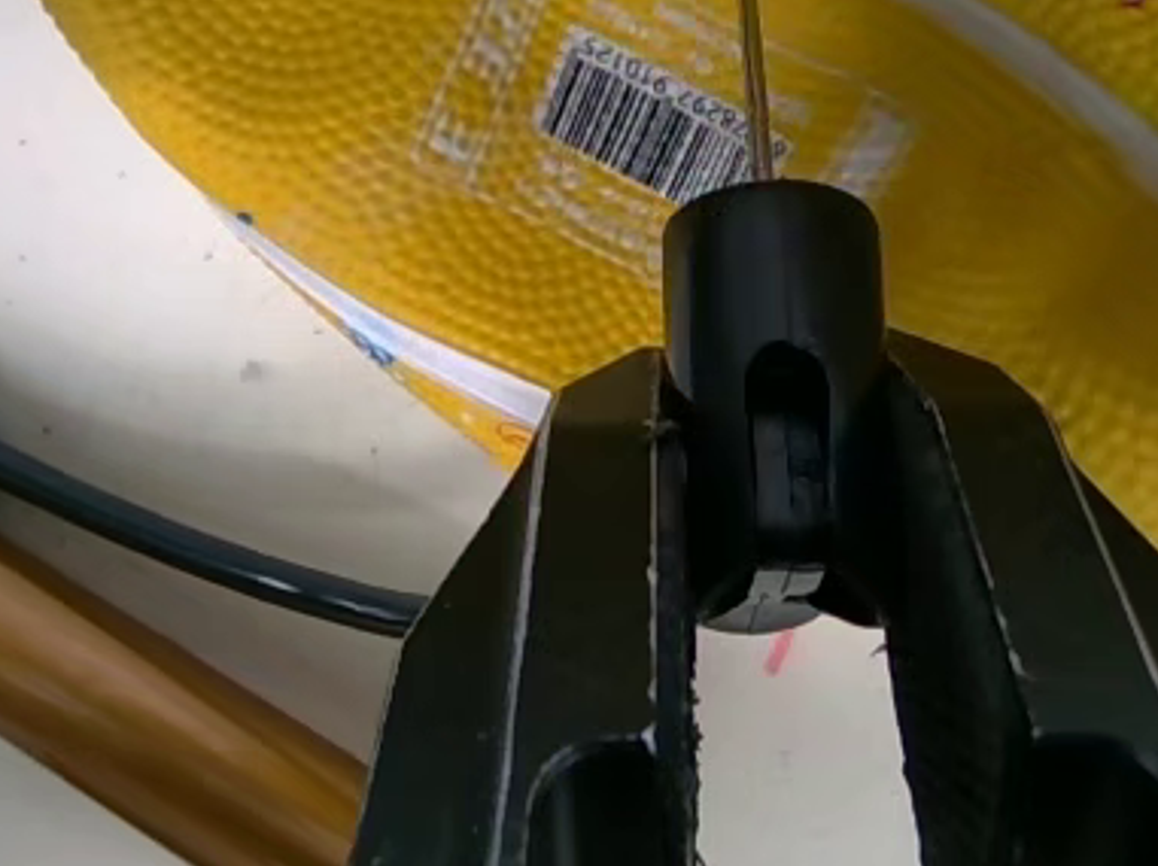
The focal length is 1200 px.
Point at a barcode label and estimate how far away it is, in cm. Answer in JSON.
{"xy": [624, 113], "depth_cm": 13.8}
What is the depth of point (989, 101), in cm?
12.0
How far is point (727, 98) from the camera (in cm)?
13.5
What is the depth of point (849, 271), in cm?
9.1
